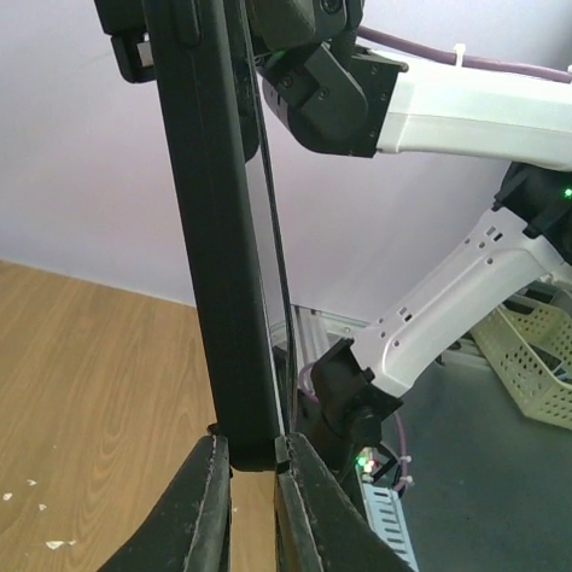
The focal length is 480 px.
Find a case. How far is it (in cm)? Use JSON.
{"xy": [215, 217], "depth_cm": 8.2}
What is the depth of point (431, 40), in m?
0.60
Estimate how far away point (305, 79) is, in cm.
25.9
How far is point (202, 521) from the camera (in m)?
0.06
